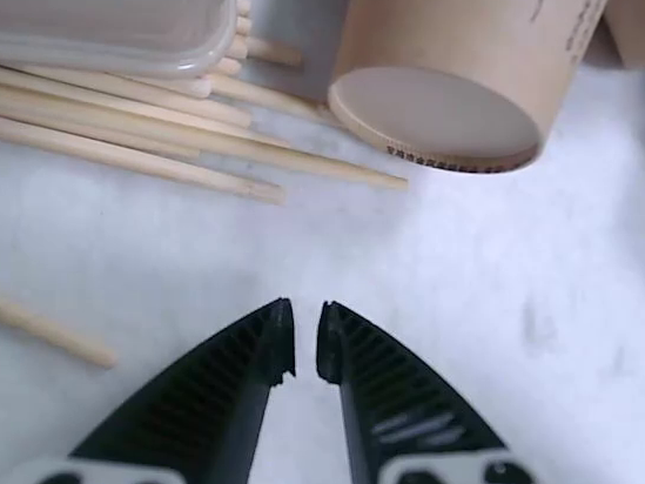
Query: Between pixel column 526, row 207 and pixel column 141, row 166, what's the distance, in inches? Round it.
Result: Straight line: 5 in.
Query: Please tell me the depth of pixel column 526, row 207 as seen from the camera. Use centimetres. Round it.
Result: Around 17 cm.
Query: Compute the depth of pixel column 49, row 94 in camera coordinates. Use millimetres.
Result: Around 133 mm.
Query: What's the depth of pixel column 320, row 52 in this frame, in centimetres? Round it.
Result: It's about 16 cm away.
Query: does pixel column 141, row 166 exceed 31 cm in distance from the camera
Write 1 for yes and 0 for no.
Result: 0
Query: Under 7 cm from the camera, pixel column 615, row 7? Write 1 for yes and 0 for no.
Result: 0
